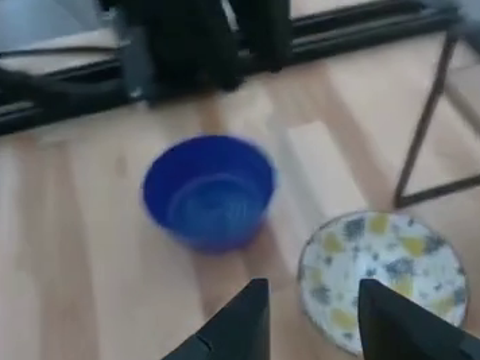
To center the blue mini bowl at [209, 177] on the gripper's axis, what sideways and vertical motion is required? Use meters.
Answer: Move the gripper 0.075 m left and 0.060 m down.
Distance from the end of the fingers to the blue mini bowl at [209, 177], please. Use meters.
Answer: About 0.343 m.
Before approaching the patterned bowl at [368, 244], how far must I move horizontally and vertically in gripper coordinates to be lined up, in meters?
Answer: Aligning the claw with the patterned bowl at [368, 244] in the gripper's frame takes 0.067 m right and 0.090 m down.
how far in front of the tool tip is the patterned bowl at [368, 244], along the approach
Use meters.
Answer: Something like 0.232 m.
